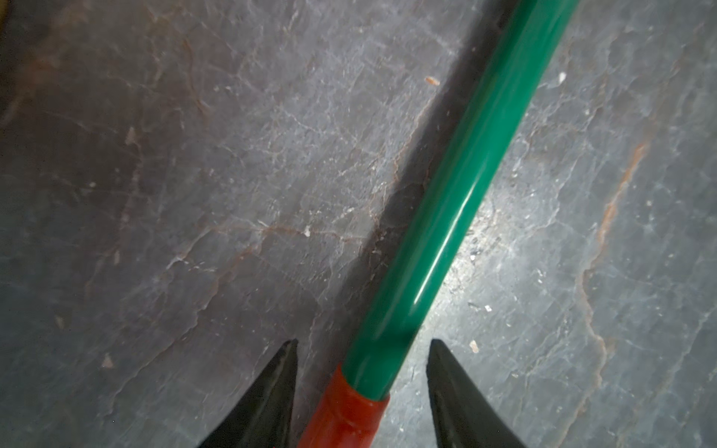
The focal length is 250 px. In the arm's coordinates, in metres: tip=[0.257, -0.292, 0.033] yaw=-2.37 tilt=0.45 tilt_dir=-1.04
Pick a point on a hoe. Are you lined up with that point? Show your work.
Hoe: pixel (446, 217)
Spot straight below the gripper: (359, 356)
Error right in the image ≈ 0.033 m
Error up in the image ≈ 0.051 m
Image right, in the arm's axes = (cos(yaw), sin(yaw)) = (cos(-2.37), sin(-2.37)) = (-0.717, -0.697)
Image up, in the arm's axes = (-sin(yaw), cos(yaw)) = (0.697, -0.717)
Move = error right × image right + error up × image up = 0.033 × (-0.717, -0.697) + 0.051 × (0.697, -0.717) = (0.012, -0.060) m
Target = tip + move = (0.257, -0.292) + (0.012, -0.060) = (0.269, -0.352) m
Length of the move = √(0.012² + (-0.060)²) = 0.061 m
Lined up (within 0.02 m)? 0.061 ≥ 0.02, so no
